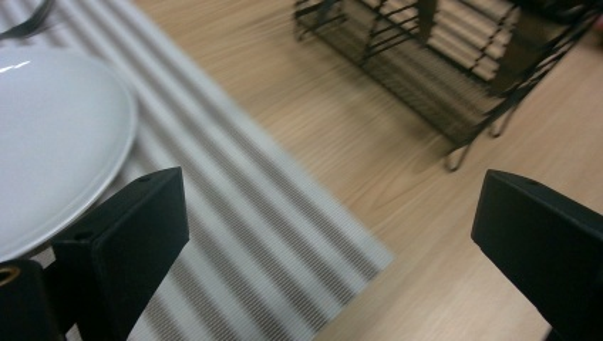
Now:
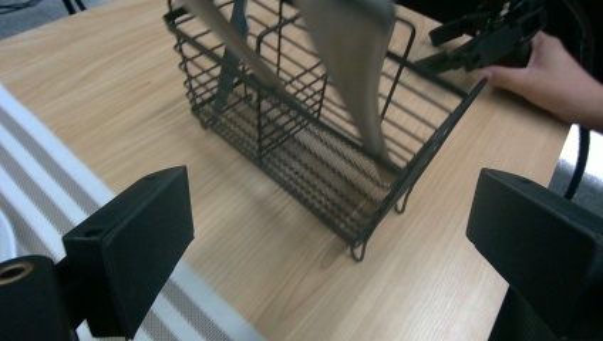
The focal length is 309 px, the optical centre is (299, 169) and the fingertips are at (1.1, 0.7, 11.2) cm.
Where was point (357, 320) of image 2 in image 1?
[450, 222]
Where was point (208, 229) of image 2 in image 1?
[303, 124]
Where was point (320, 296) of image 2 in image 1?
[413, 195]
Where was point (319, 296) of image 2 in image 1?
[412, 195]
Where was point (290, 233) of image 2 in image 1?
[384, 137]
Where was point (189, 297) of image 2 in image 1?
[287, 176]
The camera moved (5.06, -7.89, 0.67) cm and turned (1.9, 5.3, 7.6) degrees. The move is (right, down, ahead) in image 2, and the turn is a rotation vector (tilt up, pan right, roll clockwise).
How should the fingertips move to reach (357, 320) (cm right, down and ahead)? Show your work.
Same point in image 1: (450, 222)
Lens distortion: small
With the camera's turn undone = (450, 222) rotated by (-1.9, -5.3, -7.6) degrees = (423, 212)
Shift in y = 212 - 320 = -108 px
Pixels from centre = 212 - 169 = 43 px
Depth = (focal length · move down - pixels from centre · move ahead) / shift = (309 · (-7.89) - 43 · 0.67) / (-108) = (-2438.01 - 28.81) / (-108) = -2466.82 / (-108) = 22.8 cm
Right of the camera = (x - centre x) · depth / focal length = (357 - 299) · 22.8 / 309 = 4.3 cm
Down from the camera = (y - centre y) · depth / focal length = (320 - 169) · 22.8 / 309 = 11.1 cm
From the fingertips = (right, down, depth) - fingertips = (4.3, 11.1, 22.8) - (1.1, 0.7, 11.2) = (3.2, 10.4, 11.6) cm
If I closed now, would that point be between the fingertips? no
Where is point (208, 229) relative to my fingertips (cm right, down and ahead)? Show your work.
Same point in image 1: (303, 124)
Lens distortion: small
With the camera's turn undone = (303, 124) rotated by (-1.9, -5.3, -7.6) degrees = (269, 136)
Shift in y = 136 - 229 = -93 px
Pixels from centre = 136 - 169 = -33 px
Depth = (focal length · move down - pixels from centre · move ahead) / shift = (309 · (-7.89) - (-33) · 0.67) / (-93) = (-2438.01 - (-22.11)) / (-93) = -2415.9 / (-93) = 26.0 cm
Right of the camera = (x - centre x) · depth / focal length = (208 - 299) · 26.0 / 309 = -7.7 cm
Down from the camera = (y - centre y) · depth / focal length = (229 - 169) · 26.0 / 309 = 5.0 cm
From the fingertips = (right, down, depth) - fingertips = (-7.7, 5.0, 26.0) - (1.1, 0.7, 11.2) = (-8.8, 4.3, 14.8) cm
If I closed now, would that point be between the fingertips? no
